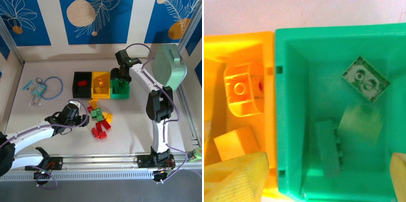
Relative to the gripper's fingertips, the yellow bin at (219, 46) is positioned 10 cm left, 5 cm up and 9 cm forward.
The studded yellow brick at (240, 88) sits 14 cm from the gripper's fingertips.
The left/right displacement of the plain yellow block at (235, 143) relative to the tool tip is 11 cm left.
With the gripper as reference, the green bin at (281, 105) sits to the left.
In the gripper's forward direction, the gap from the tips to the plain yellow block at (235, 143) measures 8 cm.
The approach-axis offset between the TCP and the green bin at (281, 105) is 5 cm.
